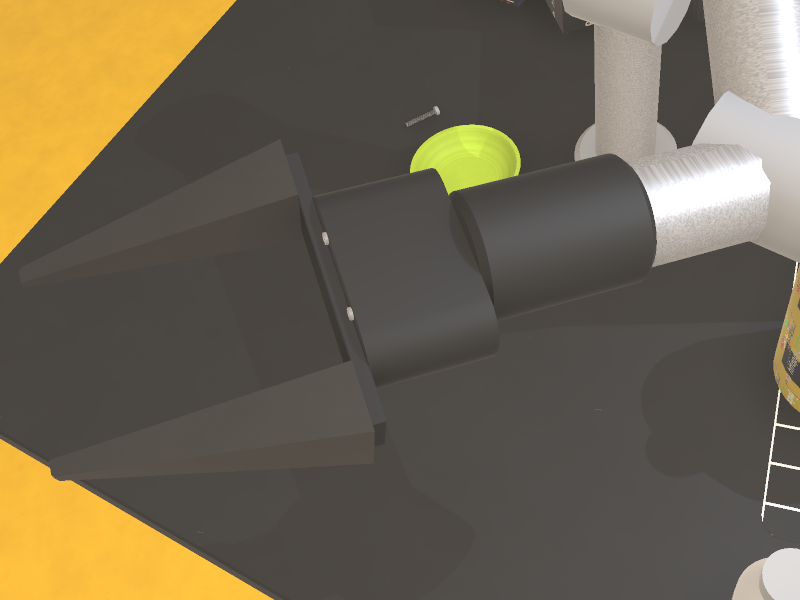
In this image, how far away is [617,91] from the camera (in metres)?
0.679

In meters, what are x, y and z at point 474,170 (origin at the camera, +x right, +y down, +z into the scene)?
(0.061, -0.106, 0.810)

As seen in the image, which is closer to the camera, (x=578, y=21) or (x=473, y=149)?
(x=473, y=149)

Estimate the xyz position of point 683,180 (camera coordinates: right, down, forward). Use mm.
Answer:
(111, -47, 389)

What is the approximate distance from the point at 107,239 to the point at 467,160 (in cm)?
47.3

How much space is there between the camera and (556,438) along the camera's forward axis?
671 millimetres

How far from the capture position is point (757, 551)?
0.608 meters

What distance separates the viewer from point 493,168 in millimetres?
807

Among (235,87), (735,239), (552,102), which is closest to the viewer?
(735,239)

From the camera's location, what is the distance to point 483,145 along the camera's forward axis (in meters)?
0.816

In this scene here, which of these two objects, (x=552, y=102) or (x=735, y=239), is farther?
(x=552, y=102)

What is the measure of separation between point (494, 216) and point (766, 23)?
0.146m

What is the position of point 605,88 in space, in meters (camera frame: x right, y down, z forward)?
(0.142, -0.146, 0.685)

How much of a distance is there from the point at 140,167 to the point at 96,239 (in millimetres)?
520

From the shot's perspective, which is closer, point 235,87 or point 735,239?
point 735,239

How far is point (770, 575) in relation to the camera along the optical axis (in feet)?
1.572

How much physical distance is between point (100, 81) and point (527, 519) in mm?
1775

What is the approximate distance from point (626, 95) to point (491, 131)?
15.2 centimetres

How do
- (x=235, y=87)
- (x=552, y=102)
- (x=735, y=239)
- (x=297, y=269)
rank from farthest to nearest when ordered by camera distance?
(x=235, y=87), (x=552, y=102), (x=297, y=269), (x=735, y=239)

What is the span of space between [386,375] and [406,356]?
11 mm

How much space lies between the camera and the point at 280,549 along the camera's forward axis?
661mm

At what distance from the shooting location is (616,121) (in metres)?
0.704

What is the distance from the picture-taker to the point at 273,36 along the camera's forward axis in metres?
0.951
